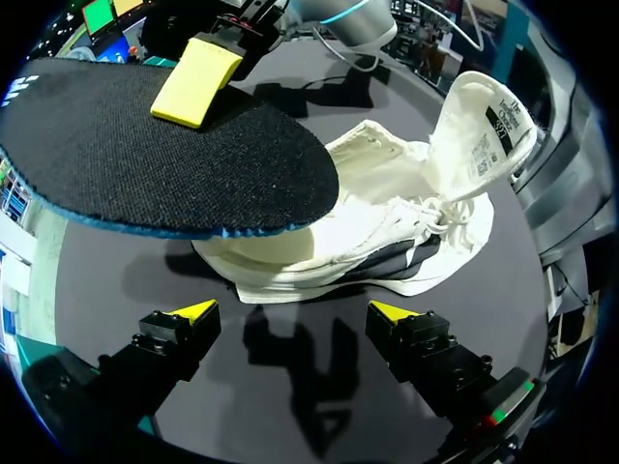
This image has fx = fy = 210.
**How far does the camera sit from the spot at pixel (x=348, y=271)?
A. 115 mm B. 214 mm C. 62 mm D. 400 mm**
A.

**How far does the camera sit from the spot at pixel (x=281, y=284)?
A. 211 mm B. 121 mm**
B.

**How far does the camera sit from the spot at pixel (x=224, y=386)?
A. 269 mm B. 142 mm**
B.

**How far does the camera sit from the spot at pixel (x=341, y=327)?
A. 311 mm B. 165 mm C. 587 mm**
B.

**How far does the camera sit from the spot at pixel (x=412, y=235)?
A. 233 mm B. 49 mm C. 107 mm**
C.

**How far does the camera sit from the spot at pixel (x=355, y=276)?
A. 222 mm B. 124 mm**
B.

